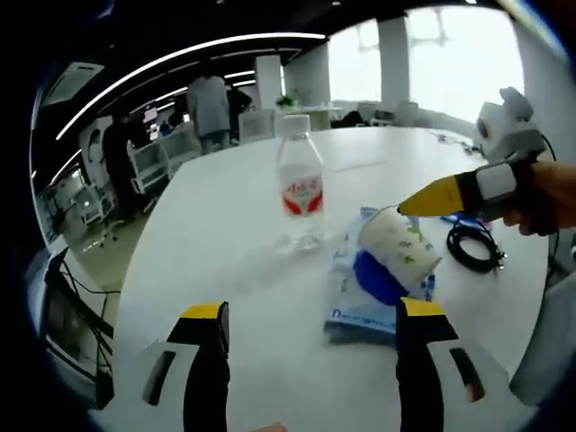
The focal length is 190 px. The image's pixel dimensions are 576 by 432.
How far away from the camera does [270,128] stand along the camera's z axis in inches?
79.78

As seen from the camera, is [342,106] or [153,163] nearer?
[153,163]

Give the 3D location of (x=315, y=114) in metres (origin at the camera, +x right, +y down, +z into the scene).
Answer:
(0.163, -1.962, 3.117)

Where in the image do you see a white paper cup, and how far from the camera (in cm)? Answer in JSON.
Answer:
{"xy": [400, 247], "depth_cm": 17.1}

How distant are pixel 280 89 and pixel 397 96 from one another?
3.49 metres

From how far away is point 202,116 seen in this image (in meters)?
1.49

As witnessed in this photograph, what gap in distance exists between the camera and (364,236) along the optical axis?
19.9 centimetres

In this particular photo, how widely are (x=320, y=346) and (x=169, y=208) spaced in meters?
0.49

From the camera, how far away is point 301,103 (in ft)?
16.30

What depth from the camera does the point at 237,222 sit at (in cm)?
33.7

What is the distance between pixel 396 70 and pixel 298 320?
3402 mm

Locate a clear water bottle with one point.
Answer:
(299,184)

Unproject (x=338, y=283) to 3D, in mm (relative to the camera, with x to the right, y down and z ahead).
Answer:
(37, 69, 207)

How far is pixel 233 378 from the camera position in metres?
0.13

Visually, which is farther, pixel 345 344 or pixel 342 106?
pixel 342 106

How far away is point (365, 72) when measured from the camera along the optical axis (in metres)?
2.62

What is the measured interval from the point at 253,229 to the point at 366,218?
0.19 m

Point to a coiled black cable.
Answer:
[472, 246]

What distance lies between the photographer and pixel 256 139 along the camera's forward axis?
79.23 inches

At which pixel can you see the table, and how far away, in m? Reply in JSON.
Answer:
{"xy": [216, 235], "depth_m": 0.311}

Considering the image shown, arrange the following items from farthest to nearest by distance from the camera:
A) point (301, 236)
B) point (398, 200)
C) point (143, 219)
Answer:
point (143, 219)
point (398, 200)
point (301, 236)

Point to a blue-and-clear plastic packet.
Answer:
(360,310)
